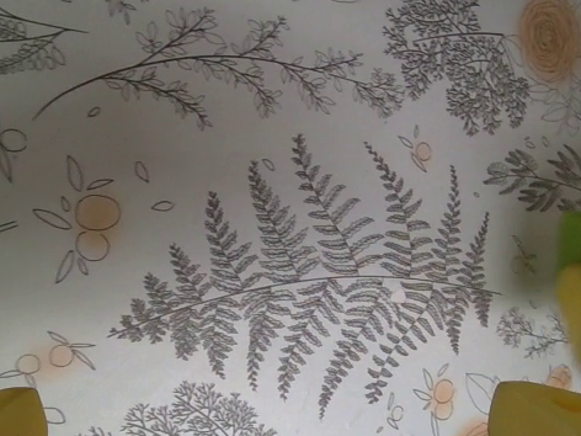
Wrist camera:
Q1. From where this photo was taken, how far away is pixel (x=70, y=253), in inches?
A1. Around 5 inches.

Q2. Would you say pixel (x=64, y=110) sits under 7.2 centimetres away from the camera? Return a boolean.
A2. false

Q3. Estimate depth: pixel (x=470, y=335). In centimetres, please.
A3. Roughly 21 centimetres.

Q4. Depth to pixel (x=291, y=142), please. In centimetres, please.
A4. 17 centimetres, roughly.

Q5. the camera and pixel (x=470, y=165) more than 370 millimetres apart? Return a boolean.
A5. false

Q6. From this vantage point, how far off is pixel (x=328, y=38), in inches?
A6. Its depth is about 7 inches.

